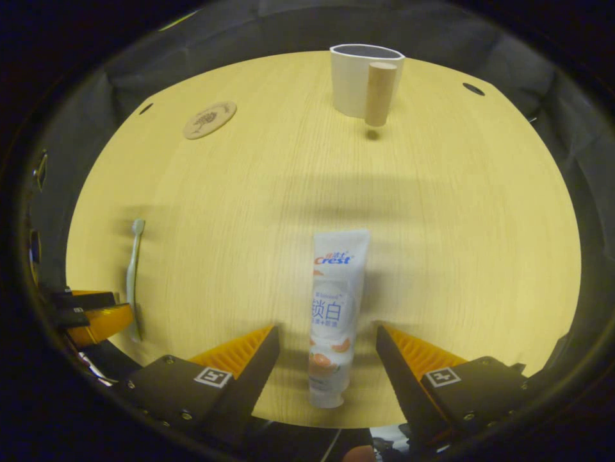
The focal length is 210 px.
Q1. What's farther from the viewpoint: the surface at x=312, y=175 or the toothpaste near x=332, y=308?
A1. The surface at x=312, y=175 is more distant.

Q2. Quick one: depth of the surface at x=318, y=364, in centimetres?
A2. 12.6 centimetres from the camera.

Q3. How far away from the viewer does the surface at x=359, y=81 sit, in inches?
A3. That's 6.3 inches.

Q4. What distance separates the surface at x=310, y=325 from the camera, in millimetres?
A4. Roughly 159 millimetres.

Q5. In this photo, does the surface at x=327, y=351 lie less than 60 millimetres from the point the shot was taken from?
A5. no

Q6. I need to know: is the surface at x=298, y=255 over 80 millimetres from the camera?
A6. yes

